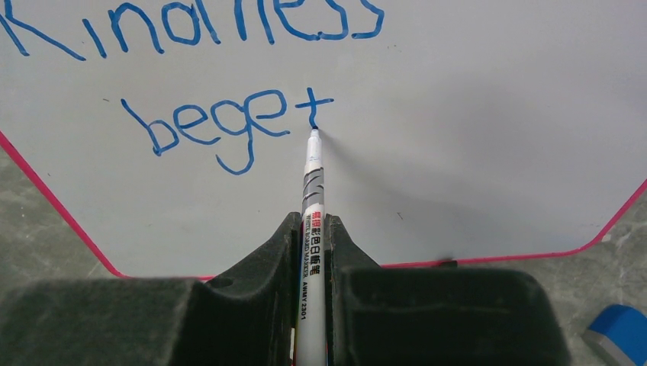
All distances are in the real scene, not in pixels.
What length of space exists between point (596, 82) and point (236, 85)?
7.62 inches

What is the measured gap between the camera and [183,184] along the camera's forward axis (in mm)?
210

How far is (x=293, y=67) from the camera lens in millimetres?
164

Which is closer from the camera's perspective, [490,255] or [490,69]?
[490,69]

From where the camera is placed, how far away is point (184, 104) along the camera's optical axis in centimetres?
17.4

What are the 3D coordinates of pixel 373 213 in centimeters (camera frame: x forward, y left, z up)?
(24.1, -3.2, -2.4)

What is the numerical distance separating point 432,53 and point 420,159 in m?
0.07

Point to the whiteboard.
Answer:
[473,152]

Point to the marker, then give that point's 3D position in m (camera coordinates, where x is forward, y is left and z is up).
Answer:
(312, 221), at (0.133, 0.007, -0.016)

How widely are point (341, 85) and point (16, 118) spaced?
6.83 inches

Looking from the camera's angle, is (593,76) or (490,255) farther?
(490,255)

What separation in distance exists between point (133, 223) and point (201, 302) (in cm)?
22.7

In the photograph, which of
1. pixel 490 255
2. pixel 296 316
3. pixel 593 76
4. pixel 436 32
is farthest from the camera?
pixel 490 255

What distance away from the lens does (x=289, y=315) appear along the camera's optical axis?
0.09 meters

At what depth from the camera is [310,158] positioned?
0.17 metres

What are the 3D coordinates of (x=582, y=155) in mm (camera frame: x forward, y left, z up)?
(216, -167, 17)

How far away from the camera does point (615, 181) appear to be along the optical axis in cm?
23.6

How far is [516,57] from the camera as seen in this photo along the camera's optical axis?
167 millimetres

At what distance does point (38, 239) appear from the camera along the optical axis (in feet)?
1.02
